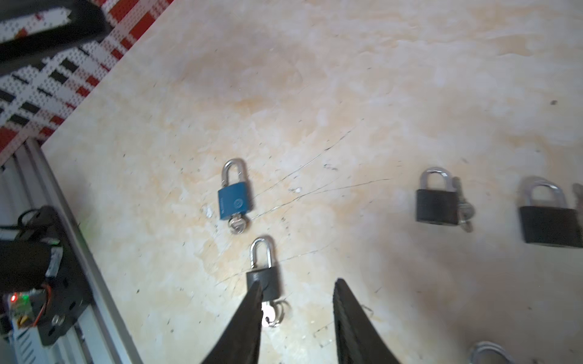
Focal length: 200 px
**Question:** Which side of the keyed dark padlock at (436, 210), right or left from the camera's view, can a gripper come in from sideways with no risk of bumping the keyed blue padlock at (233, 193)?
A) right
B) left
**Answer:** A

**Question:** Packing a shelf left to right in the order shown in the photo, does the keyed dark padlock at (436, 210) go in after or before the black padlock at (264, 274)?
A) after
B) before
**Answer:** A

